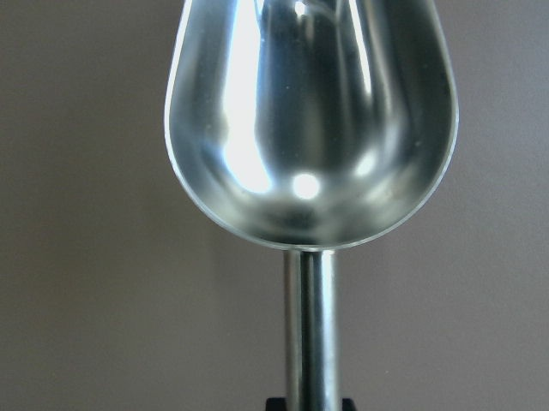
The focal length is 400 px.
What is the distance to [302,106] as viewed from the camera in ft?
0.533

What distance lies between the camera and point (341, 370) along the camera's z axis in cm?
22.7

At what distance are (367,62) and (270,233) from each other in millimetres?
91

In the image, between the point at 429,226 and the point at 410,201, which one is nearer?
the point at 410,201

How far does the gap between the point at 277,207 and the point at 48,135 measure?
0.520 feet

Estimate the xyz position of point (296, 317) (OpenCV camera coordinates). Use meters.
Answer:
(0.005, 0.030, 0.105)

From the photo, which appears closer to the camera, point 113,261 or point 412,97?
point 412,97

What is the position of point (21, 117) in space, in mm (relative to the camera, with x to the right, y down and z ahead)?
(-147, -50, 229)

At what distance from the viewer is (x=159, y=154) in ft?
0.744

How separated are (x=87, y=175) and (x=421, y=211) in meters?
0.192

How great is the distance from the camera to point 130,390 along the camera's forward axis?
0.231 m

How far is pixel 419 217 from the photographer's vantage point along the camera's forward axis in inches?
8.79

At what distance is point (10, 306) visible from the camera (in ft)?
0.762

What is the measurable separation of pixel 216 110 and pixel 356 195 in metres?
0.065

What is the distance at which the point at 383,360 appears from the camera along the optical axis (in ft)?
0.741

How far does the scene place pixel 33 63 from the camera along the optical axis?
22.7 centimetres

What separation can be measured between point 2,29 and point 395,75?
0.222m

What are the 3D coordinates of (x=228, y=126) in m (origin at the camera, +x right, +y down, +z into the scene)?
(-0.018, -0.031, 0.155)

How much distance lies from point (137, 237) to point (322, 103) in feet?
0.436

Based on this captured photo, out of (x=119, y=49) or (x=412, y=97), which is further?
(x=119, y=49)

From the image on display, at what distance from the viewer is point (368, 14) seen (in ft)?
0.584
